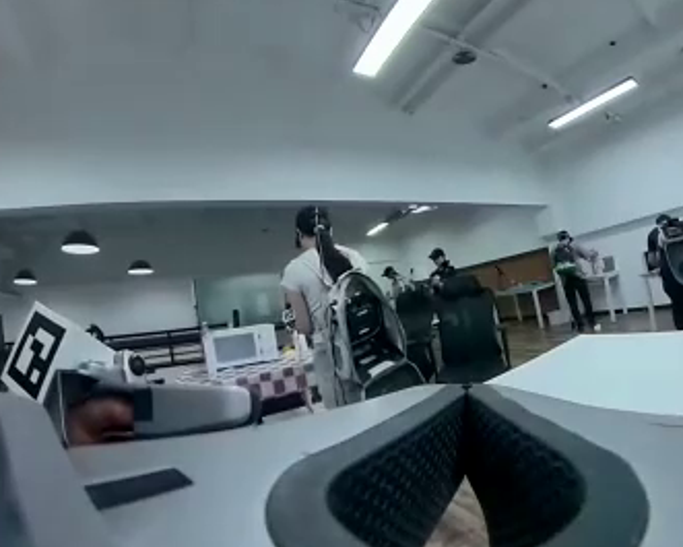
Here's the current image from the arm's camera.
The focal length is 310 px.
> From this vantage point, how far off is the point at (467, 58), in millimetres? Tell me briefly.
The range from the camera to the point at (467, 58) is 2028 millimetres.
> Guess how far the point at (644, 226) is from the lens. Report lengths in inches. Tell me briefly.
In camera coordinates, the point at (644, 226) has a depth of 120.2 inches.
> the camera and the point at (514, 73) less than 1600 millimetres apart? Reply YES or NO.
NO.
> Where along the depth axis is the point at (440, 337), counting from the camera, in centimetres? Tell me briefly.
The point at (440, 337) sits 245.5 centimetres from the camera.
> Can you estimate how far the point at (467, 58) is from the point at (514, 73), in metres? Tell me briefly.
The point at (514, 73) and the point at (467, 58) sit about 1.604 metres from each other.
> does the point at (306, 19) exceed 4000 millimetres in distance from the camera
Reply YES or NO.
NO.
